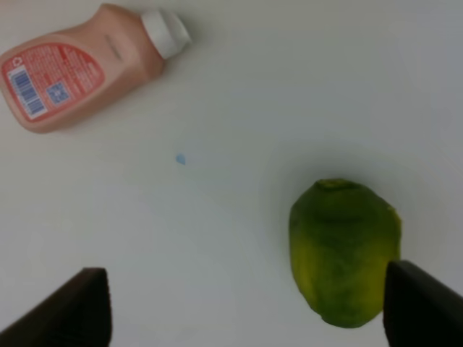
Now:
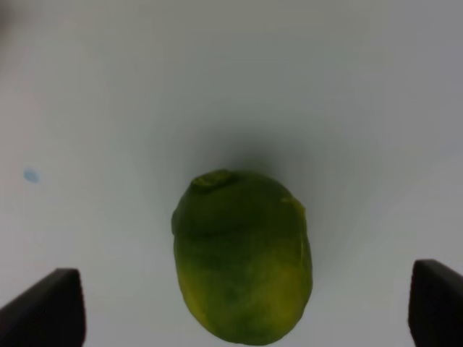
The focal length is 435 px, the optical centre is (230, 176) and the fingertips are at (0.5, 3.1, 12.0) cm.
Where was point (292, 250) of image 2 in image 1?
[391, 247]
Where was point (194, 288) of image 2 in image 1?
[309, 260]
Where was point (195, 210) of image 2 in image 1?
[320, 201]
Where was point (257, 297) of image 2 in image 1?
[359, 277]
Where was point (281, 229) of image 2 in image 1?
[384, 228]
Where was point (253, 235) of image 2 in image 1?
[364, 227]
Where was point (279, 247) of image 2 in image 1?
[382, 243]
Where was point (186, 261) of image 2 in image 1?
[307, 238]
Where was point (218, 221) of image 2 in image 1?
[338, 212]
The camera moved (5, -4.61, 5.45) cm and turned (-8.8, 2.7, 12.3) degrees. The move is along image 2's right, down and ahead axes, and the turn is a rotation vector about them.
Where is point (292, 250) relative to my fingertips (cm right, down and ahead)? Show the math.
Match in image 1: (391, 247)
Lens distortion: small
Corrected for the turn = (391, 247) rotated by (8.8, -2.7, -12.3) degrees = (371, 147)
Parallax in y = 147 − 250 = -103 px
Pixels from centre = 147 − 176 = -29 px
Depth = (focal length × move down − pixels from centre × move ahead) / parallax = (435 × (-4.61) − (-29) × 5.45) / (-103) = (-2005.35 − (-158.05)) / (-103) = -1847.3 / (-103) = 17.9 cm
Right of the camera = (x − centre x) × depth / focal length = (292 − 230) × 17.9 / 435 = 2.6 cm
Down from the camera = (y − centre y) × depth / focal length = (250 − 176) × 17.9 / 435 = 3.0 cm
Offset = (right, down, depth) − fingertips = (2.6, 3.0, 17.9) − (0.5, 3.1, 12.0) = (2.1, -0.1, 5.9) cm
Would closing now pinch that exact spot? no
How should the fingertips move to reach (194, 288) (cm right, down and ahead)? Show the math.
Match in image 1: (309, 260)
Lens distortion: small
Corrected for the turn = (309, 260) rotated by (8.8, -2.7, -12.3) degrees = (296, 176)
Parallax in y = 176 − 288 = -112 px
Pixels from centre = 176 − 176 = 0 px
Depth = (focal length × move down − pixels from centre × move ahead) / parallax = (435 × (-4.61) − 0 × 5.45) / (-112) = (-2005.35 − 0) / (-112) = -2005.35 / (-112) = 17.9 cm
Right of the camera = (x − centre x) × depth / focal length = (194 − 230) × 17.9 / 435 = -1.5 cm
Down from the camera = (y − centre y) × depth / focal length = (288 − 176) × 17.9 / 435 = 4.6 cm
Offset = (right, down, depth) − fingertips = (-1.5, 4.6, 17.9) − (0.5, 3.1, 12.0) = (-2.0, 1.5, 5.9) cm
Would closing now pinch that exact spot? no
